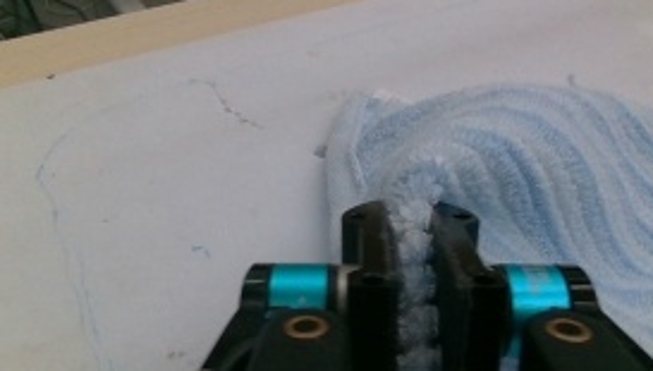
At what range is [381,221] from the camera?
0.318ft

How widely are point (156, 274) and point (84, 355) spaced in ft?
0.097

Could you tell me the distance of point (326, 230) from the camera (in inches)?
6.68

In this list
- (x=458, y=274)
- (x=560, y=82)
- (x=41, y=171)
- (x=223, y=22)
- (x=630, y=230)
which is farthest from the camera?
(x=223, y=22)

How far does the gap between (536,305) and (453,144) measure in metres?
0.064

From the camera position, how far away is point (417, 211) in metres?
0.105

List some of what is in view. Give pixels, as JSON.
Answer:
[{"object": "blue striped towel", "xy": [613, 187]}]

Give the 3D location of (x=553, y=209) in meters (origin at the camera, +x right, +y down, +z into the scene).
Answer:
(0.065, 0.007, 0.146)

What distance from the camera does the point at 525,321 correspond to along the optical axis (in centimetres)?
7.7

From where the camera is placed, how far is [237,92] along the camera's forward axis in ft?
0.723

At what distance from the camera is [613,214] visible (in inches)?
6.18

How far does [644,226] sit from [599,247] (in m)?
0.022

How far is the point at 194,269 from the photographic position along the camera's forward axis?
16.0 cm

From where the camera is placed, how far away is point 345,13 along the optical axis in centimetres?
26.5

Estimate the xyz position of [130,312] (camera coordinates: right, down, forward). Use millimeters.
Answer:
(-56, 36, 149)

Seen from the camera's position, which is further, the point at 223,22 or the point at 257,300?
the point at 223,22

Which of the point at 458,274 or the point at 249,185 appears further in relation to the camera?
the point at 249,185

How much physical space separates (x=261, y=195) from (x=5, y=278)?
0.265 feet
